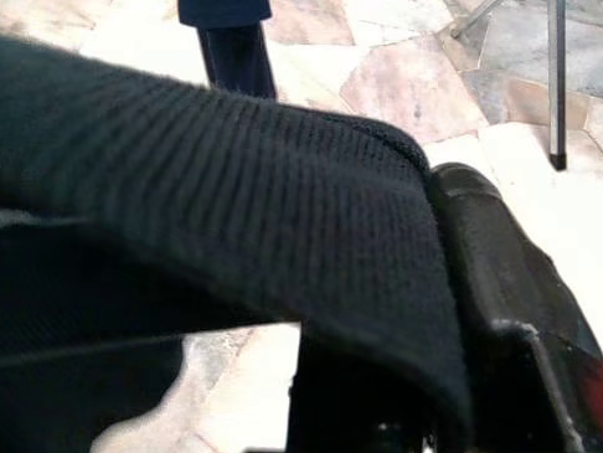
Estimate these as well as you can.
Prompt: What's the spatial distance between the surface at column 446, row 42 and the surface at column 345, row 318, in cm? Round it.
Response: roughly 118 centimeters

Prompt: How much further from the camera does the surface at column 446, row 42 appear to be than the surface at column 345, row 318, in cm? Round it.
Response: roughly 105 centimeters

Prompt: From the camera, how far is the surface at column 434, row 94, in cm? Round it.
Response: roughly 102 centimeters

